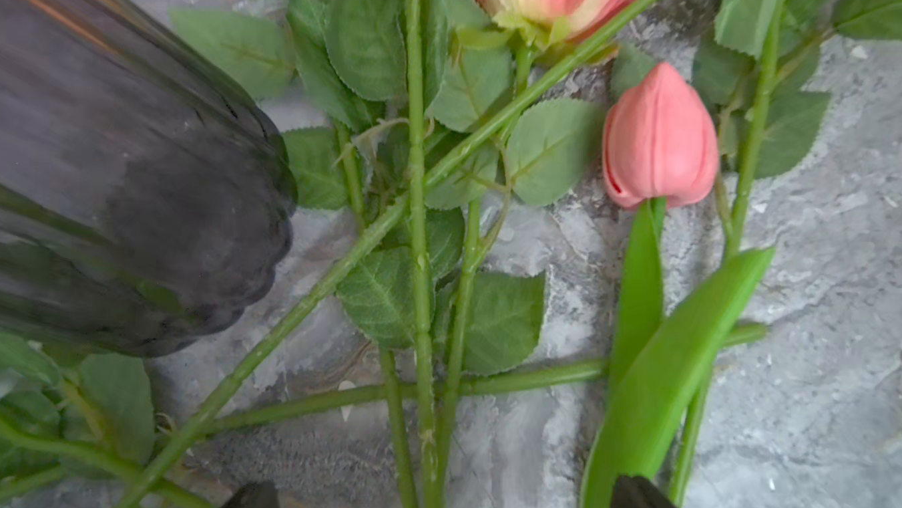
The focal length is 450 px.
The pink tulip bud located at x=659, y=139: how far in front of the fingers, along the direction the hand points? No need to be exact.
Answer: 8 centimeters.
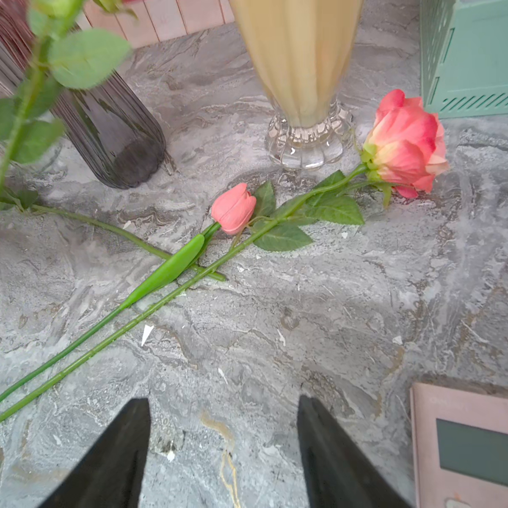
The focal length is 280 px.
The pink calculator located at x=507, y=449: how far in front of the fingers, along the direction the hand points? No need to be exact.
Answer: 3 centimeters.
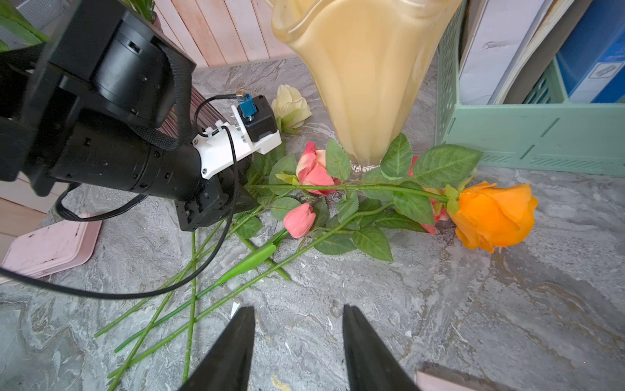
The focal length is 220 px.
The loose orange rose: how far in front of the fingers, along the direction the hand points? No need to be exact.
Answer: 11 centimeters.
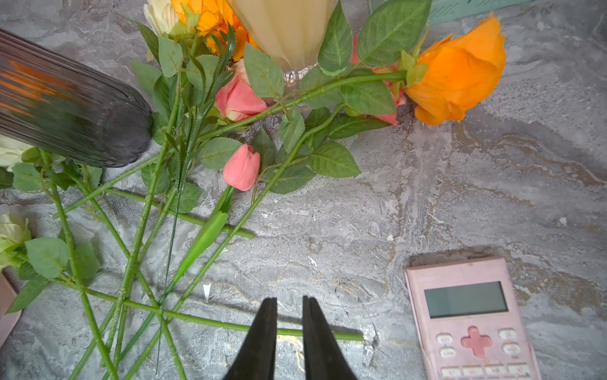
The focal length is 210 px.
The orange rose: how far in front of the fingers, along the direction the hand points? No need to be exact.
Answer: 12 centimeters.
